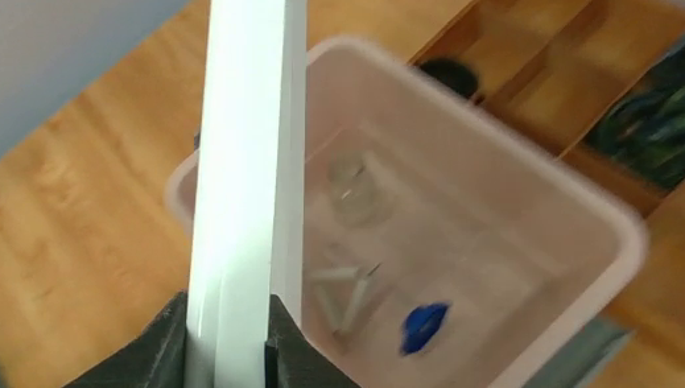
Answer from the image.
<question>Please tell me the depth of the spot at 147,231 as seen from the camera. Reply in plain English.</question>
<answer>The spot at 147,231 lies at roughly 602 millimeters from the camera.</answer>
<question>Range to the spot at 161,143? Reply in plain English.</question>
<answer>The spot at 161,143 lies at roughly 656 millimeters from the camera.</answer>
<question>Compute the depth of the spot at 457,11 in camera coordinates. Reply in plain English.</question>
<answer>Seen from the camera, the spot at 457,11 lies at a depth of 677 millimeters.</answer>
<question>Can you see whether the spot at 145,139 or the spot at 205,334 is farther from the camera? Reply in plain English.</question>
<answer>Looking at the spot at 145,139 and the spot at 205,334, the one further back is the spot at 145,139.</answer>
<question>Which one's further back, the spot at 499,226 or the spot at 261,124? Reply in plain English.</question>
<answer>Measured from the camera, the farther of the spot at 499,226 and the spot at 261,124 is the spot at 499,226.</answer>
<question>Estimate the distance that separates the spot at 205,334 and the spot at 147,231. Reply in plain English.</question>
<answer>The distance of the spot at 205,334 from the spot at 147,231 is about 531 millimeters.</answer>
